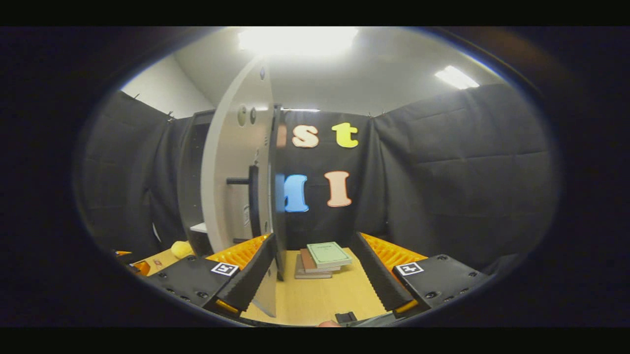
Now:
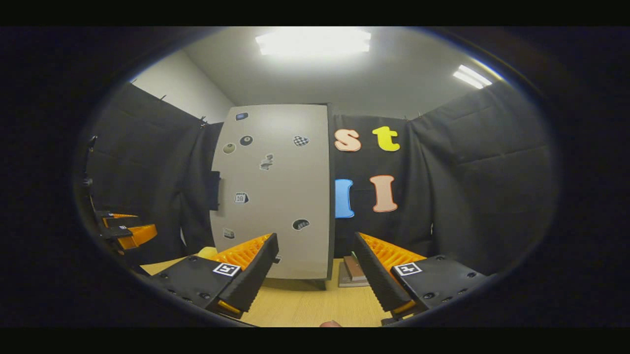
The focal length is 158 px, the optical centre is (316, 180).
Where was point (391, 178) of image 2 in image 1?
[346, 174]
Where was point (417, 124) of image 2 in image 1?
[379, 122]
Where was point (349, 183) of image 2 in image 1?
[304, 178]
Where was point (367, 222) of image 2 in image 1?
[320, 217]
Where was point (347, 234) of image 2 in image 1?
[302, 228]
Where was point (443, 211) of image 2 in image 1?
[397, 210]
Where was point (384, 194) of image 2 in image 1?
[338, 189]
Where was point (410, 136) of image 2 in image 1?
[371, 133]
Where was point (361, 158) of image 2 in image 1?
[317, 154]
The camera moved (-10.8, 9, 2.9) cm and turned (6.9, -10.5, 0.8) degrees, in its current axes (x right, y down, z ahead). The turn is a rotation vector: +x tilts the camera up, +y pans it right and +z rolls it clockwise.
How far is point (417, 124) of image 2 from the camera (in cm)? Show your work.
Same point in image 1: (379, 122)
Lens distortion: too large to triangulate
Depth ≈ 99.5 cm
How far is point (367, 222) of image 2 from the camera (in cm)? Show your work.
Same point in image 1: (320, 217)
Lens distortion: too large to triangulate
Depth ≈ 94.4 cm
